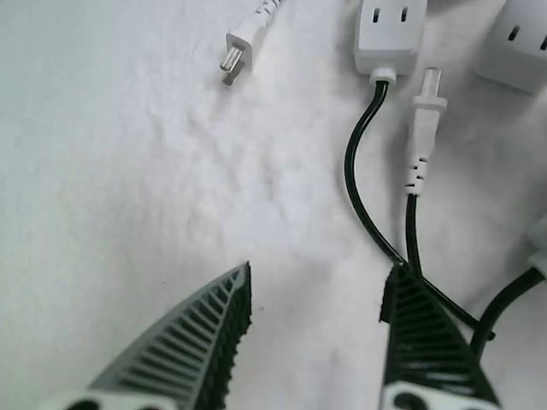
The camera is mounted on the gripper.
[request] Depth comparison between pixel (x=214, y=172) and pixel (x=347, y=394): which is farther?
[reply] Pixel (x=214, y=172).
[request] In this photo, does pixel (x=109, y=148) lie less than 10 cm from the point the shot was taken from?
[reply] no
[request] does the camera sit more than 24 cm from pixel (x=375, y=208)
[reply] no
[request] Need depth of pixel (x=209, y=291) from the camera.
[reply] Roughly 10.9 cm from the viewpoint.
